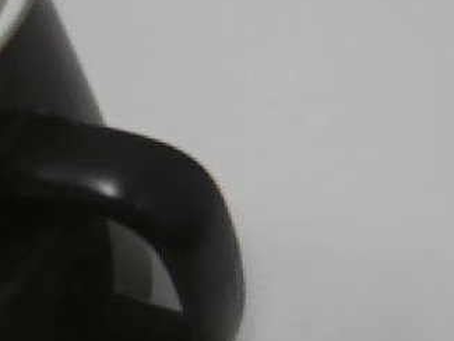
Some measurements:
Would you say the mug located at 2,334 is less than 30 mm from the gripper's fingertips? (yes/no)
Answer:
no
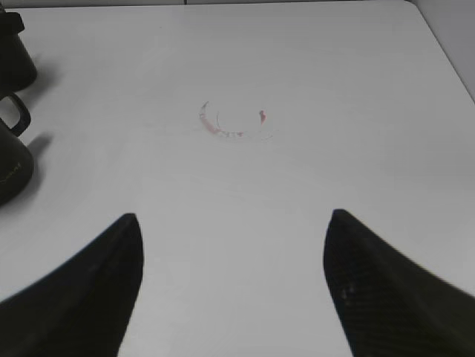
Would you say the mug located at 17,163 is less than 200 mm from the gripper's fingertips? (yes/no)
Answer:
no
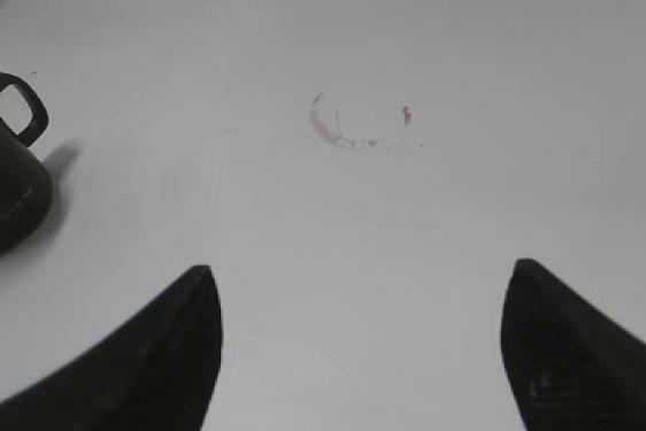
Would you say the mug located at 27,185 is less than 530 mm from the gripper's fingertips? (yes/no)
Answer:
yes
